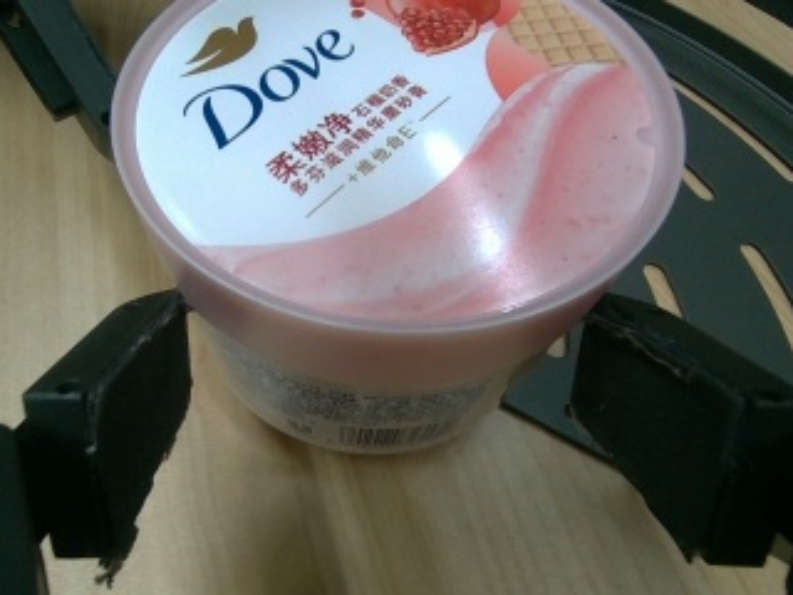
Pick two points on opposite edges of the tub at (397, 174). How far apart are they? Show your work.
Actual span ≈ 6.6 cm
Opposite edges: (147, 226), (657, 226)
Span in pixels = 657 - 147 = 510 px
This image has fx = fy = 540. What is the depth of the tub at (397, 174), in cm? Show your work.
Depth = focal length × actual span / span in pixels = 540 × 6.6 / 510 = 7.0 cm
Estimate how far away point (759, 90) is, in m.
0.229
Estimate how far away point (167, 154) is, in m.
0.074
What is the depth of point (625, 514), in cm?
14.3
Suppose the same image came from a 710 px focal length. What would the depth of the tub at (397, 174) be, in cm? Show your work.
Depth = focal length × actual span / span in pixels = 710 × 6.6 / 510 = 9.2 cm
